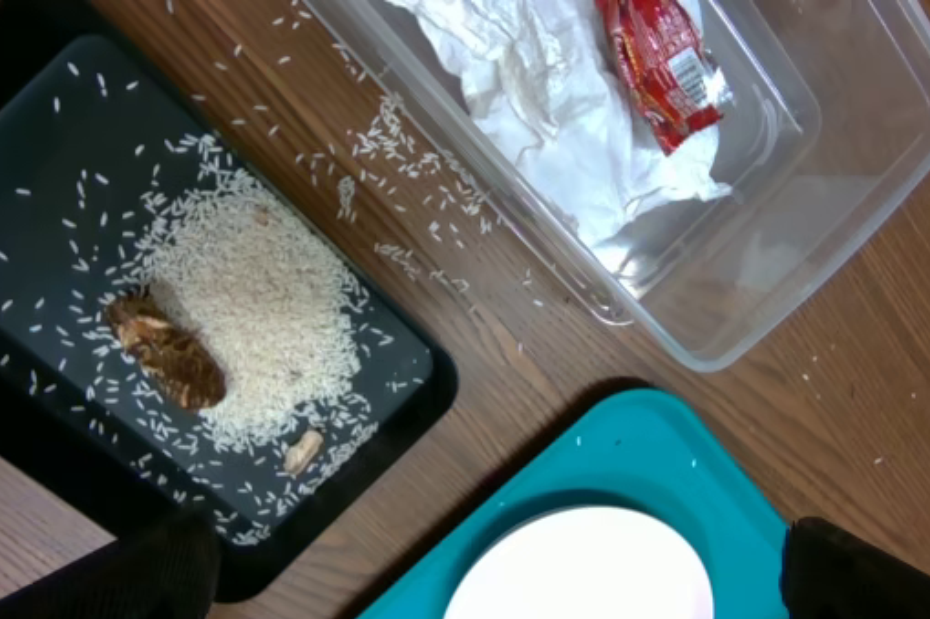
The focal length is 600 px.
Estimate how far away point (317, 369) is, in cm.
33.1
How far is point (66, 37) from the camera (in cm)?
27.6
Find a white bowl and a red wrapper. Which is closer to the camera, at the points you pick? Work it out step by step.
White bowl: at (587, 587), depth ≈ 39.3 cm
Red wrapper: at (669, 72), depth ≈ 31.4 cm
Comparison: 31.4 < 39.3
Answer: red wrapper
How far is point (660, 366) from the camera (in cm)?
38.0
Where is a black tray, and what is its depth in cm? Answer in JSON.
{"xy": [8, 146], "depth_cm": 28.1}
